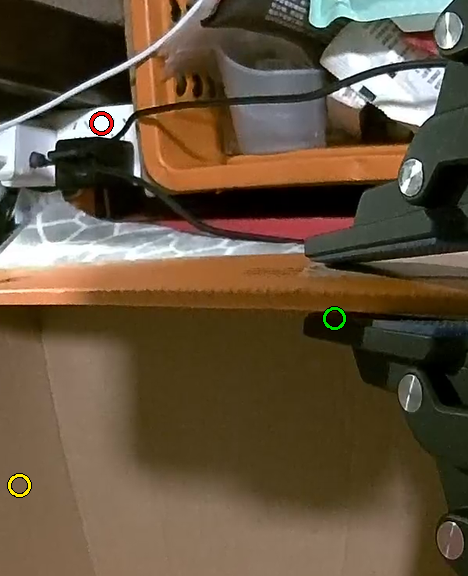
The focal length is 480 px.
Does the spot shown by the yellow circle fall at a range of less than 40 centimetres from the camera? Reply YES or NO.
YES
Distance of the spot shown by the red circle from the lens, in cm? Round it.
40 centimetres
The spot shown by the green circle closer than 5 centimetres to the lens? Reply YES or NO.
NO
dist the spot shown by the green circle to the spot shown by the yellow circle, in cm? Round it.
22 centimetres
